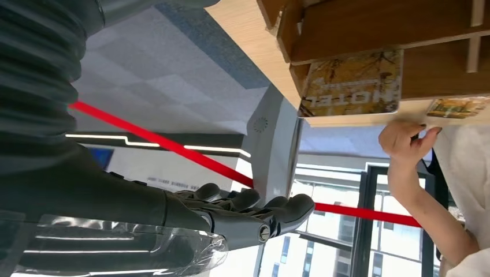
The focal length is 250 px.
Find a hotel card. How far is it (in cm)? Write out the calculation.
Pixel: (352, 82)
Opposite edges: (303, 85), (402, 79)
Size in the image = sqrt((402 - 303)^2 + (85 - 79)^2) = 99 px
Actual size ≈ 5.4 cm
Depth = focal length * actual size / size in the image = 250 * 5.4 / 99 = 13.6 cm
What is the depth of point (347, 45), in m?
0.152
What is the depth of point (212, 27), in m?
1.471
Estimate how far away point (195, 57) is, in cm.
184.2
